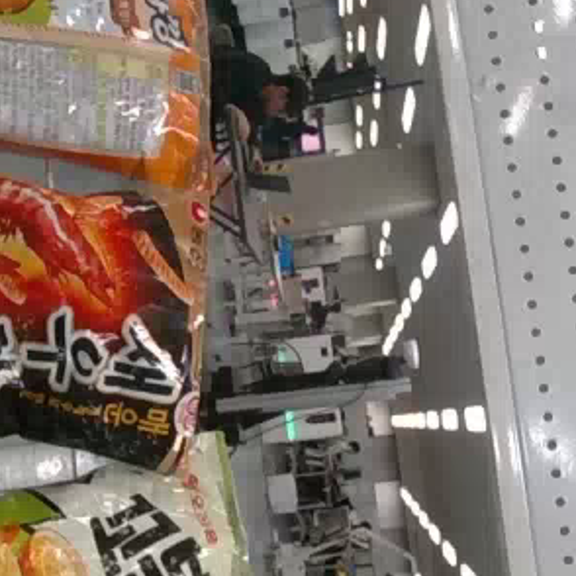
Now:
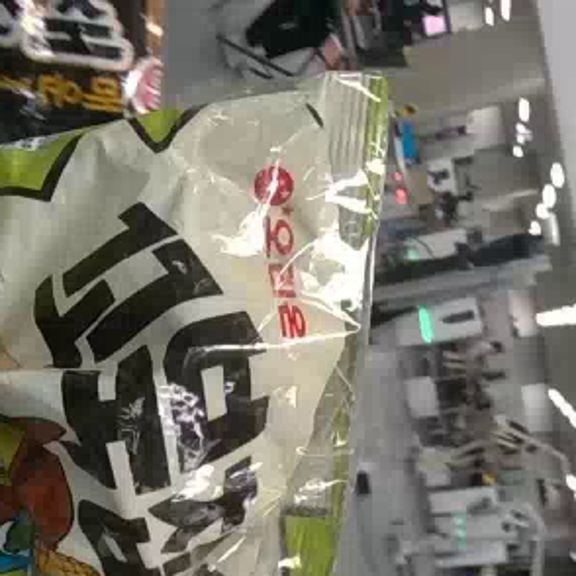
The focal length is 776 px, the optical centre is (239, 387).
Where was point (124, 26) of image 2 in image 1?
[176, 370]
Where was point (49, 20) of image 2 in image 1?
[119, 364]
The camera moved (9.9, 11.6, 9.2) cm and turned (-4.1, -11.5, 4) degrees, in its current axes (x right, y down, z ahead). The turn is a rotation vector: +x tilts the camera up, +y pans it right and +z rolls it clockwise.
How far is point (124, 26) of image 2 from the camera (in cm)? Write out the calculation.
Same point in image 1: (176, 370)
Lens distortion: small
Corrected for the turn = (176, 370) rotated by (4.1, 11.5, -4) degrees = (329, 313)
Shift in y = 313 − 26 = 287 px
Pixels from centre = 313 − 387 = -74 px
Depth = (focal length × move down − pixels from centre × move ahead) ÷ shift = (776 × 11.6 − (-74) × 9.2) ÷ 287 = (9001.6 − (-680.8)) ÷ 287 = 9682.4 ÷ 287 = 33.7 cm
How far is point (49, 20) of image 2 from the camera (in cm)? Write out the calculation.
Same point in image 1: (119, 364)
Lens distortion: small
Corrected for the turn = (119, 364) rotated by (4.1, 11.5, -4) degrees = (272, 312)
Shift in y = 312 − 20 = 292 px
Pixels from centre = 312 − 387 = -75 px
Depth = (focal length × move down − pixels from centre × move ahead) ÷ shift = (776 × 11.6 − (-75) × 9.2) ÷ 292 = (9001.6 − (-690)) ÷ 292 = 9691.6 ÷ 292 = 33.2 cm
